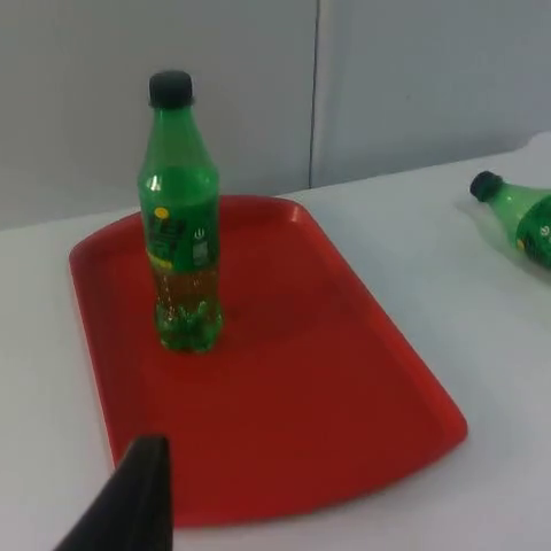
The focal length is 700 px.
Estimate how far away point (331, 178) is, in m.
0.84
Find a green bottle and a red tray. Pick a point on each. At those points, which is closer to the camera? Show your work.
Green bottle: pixel (521, 207), depth ≈ 66.6 cm
Red tray: pixel (312, 406), depth ≈ 54.9 cm
Compare the depths: 54.9 < 66.6
Answer: red tray
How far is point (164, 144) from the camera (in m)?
0.49
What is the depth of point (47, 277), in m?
0.70
